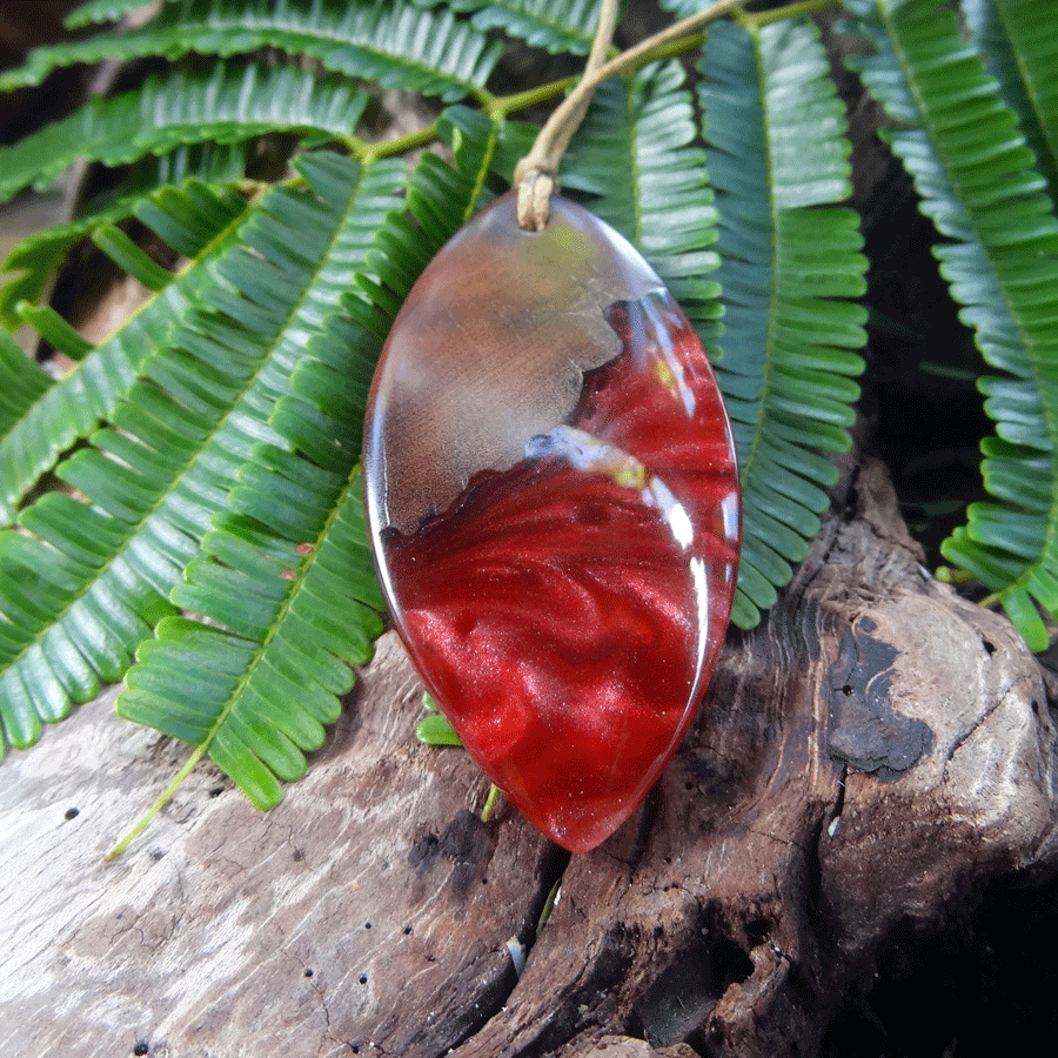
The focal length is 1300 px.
Q: Give me the depth of the fern leaflet at column 782, row 288. Measure in centimeters. Just the number.
A: 13.2
Q: Please report the distance between the lens and the red resin pendant at column 553, row 513. Measure in centimeters. Just the number.
A: 11.7
Q: What's the length of the vector from the fern frond at column 298, row 527 to the fern leaflet at column 782, row 288? Measure in centimeters. Just the number.
A: 5.4
Q: distance pixel column 855, row 514 and pixel column 650, row 230
Measure in centimeters. Just the number.
A: 3.6
Q: i need the depth for the fern frond at column 298, row 527
Measure in centimeters. Just the number.
A: 12.3
